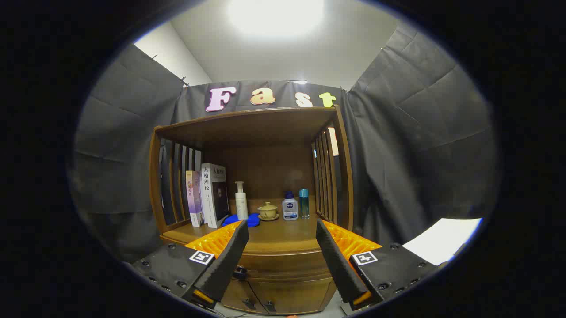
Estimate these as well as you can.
Can you see whether the white pump bottle at column 241, row 201 or the countertop at column 283, row 236 is farther from the camera?
the white pump bottle
What is the distance between the camera and the saucer at column 268, row 219? No need to be exact. Don't use digits.
fifty-two centimetres
Work out how far the small white bottle at column 290, row 207 is from the camera's viewpoint. No need to be exact. Don't use digits.
fifty-three centimetres
Depth to pixel column 181, row 160, please. No need to be exact. Don't use digits.
forty-five centimetres
Seen from the camera, which is farther off, pixel column 236, row 196 or pixel column 242, row 157?
pixel column 242, row 157
Depth estimate for pixel column 361, row 114, please. No need to be exact. Don't use digits.
one hundred twenty-six centimetres
How far is the white pump bottle at column 241, row 201 to the small white bottle at column 290, row 207? No need to be exact. Don't use digits.
nineteen centimetres
